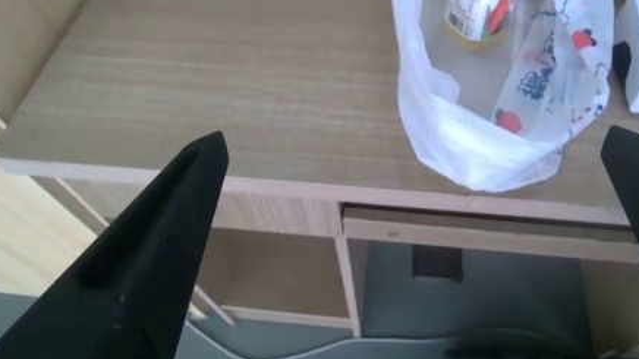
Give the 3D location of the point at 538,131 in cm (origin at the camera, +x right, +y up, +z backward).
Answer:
(19.4, 4.2, -41.0)

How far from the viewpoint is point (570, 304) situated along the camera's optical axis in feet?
3.361

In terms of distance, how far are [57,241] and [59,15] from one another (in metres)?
0.345

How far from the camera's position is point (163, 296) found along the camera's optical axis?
0.317 feet

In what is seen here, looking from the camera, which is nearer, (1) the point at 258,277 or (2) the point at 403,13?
(2) the point at 403,13

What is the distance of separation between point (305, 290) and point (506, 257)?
47.6 cm

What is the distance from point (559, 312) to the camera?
3.338 ft

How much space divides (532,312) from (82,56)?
96.2 cm

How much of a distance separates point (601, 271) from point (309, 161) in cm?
81.8

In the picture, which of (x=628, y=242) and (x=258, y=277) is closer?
(x=628, y=242)

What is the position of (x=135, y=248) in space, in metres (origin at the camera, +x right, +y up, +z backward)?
(-0.035, -0.013, -0.098)

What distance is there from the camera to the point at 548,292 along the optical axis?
3.420ft

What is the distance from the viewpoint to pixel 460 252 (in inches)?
43.37

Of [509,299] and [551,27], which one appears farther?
[509,299]

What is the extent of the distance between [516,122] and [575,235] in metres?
0.143

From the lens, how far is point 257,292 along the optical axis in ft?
3.241

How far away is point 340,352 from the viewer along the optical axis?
40.28 inches

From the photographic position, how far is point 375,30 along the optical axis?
522 millimetres

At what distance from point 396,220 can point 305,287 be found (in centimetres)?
51.7

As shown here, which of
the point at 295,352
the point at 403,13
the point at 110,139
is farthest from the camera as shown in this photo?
the point at 295,352

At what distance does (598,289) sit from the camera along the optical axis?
3.162 ft

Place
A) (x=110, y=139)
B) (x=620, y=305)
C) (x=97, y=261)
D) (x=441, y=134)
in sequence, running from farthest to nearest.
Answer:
(x=620, y=305), (x=110, y=139), (x=441, y=134), (x=97, y=261)

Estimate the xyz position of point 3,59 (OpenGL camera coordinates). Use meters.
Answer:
(-0.304, 0.117, -0.498)
